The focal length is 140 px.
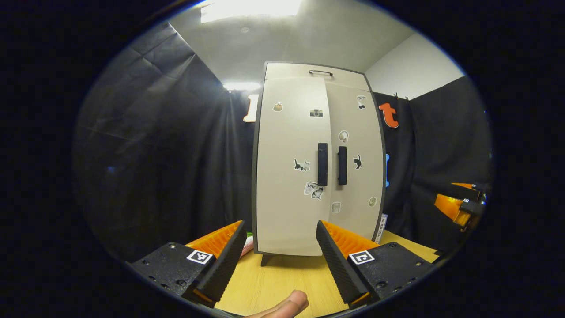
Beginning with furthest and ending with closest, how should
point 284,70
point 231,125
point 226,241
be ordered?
1. point 231,125
2. point 284,70
3. point 226,241

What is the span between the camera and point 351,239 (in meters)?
0.094

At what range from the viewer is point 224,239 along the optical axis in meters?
0.097

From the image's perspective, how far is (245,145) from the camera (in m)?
0.993

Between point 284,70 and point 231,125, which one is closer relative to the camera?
point 284,70

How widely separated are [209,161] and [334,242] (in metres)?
0.937

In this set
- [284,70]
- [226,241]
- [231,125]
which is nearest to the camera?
[226,241]

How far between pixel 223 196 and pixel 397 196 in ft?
4.056

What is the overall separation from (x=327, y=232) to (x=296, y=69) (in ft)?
1.924

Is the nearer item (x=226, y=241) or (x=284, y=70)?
(x=226, y=241)

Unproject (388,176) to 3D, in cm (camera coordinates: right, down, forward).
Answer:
(73.2, 13.3, 77.0)

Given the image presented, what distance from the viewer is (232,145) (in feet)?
3.208

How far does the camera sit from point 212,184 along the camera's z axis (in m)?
0.834

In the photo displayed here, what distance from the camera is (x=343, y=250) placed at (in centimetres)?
8.0

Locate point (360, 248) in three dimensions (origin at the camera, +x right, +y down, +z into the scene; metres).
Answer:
(0.062, 0.081, 0.077)

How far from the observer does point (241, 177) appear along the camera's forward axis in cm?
97.0

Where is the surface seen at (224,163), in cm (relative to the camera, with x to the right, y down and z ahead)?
(-41.1, 3.7, 93.7)

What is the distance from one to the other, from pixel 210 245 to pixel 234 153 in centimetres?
94.6

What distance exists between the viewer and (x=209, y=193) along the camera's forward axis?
0.818m

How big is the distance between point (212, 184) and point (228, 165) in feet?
0.611

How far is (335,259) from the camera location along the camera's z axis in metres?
0.075

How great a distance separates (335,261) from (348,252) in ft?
0.041
